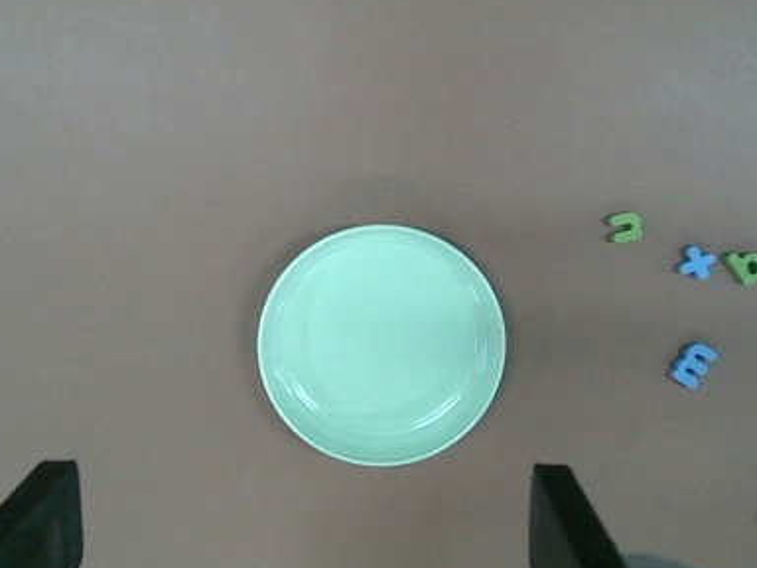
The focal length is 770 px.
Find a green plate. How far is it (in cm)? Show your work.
Location: (379, 324)
Endpoints: (259, 345), (503, 345)
Size in the image = 503 - 259 = 244 px
Physical size ≈ 19.7 cm
Depth = focal length · physical size / size in the image = 770 · 19.7 / 244 = 62.2 cm
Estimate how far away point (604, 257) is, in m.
0.634
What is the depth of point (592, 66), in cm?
61.5
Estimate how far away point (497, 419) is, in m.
0.648
